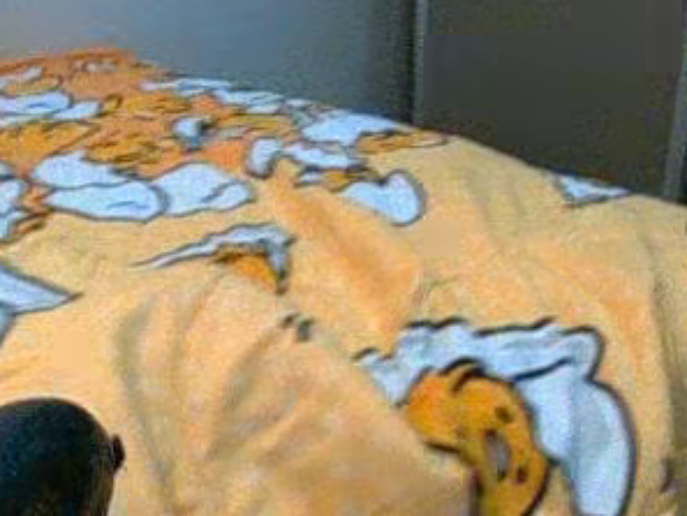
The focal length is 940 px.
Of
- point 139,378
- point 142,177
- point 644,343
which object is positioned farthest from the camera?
point 142,177

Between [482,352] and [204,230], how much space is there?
11.49 inches

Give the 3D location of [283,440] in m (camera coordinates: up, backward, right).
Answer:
(-0.099, -0.498, -0.032)

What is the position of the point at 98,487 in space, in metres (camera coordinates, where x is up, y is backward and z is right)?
(-0.024, -0.096, -0.025)

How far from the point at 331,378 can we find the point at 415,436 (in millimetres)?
57

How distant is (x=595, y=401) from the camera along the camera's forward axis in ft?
2.02

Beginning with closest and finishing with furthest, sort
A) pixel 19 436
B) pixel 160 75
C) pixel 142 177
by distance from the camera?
pixel 19 436 < pixel 142 177 < pixel 160 75

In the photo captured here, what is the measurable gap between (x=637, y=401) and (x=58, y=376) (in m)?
0.37

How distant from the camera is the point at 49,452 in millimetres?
86

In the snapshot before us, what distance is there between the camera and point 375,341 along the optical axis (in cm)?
61.6

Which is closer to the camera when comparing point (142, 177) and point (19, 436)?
point (19, 436)

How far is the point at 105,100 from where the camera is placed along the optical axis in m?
1.31

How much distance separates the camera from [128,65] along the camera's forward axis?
1551 mm

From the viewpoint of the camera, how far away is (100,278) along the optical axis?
0.64 meters

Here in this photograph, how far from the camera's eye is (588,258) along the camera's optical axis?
737mm

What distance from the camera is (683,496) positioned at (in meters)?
0.63

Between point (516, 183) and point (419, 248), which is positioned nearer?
point (419, 248)

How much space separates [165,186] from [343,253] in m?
0.26

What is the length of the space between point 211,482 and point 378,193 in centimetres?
43.3

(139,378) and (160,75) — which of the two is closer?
(139,378)

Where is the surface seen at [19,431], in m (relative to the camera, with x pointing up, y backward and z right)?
(-0.016, -0.087, -0.030)

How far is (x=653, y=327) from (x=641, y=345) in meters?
0.02

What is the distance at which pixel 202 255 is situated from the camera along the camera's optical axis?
75.2 centimetres
